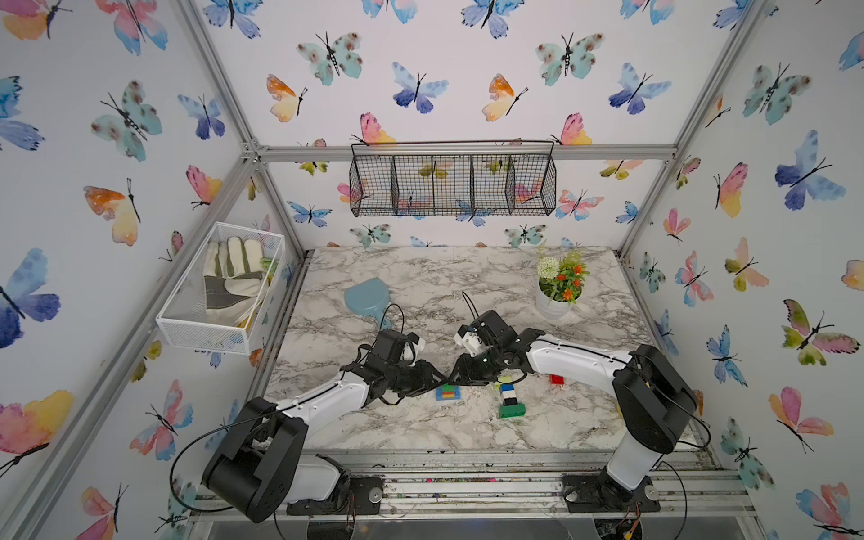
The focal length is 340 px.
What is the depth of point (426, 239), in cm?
124.5
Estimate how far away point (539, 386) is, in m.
0.923
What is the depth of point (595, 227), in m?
1.176
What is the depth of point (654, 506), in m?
0.742
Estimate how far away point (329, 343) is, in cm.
100.9
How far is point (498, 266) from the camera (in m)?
1.201
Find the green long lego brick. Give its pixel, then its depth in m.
(506, 411), 0.858 m
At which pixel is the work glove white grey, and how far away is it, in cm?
(234, 268), 78.6 cm
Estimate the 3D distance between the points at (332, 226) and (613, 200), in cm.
94.7
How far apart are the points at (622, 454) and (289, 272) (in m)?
1.128
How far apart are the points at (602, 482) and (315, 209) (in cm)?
108.1
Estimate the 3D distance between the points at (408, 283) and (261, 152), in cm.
57.0
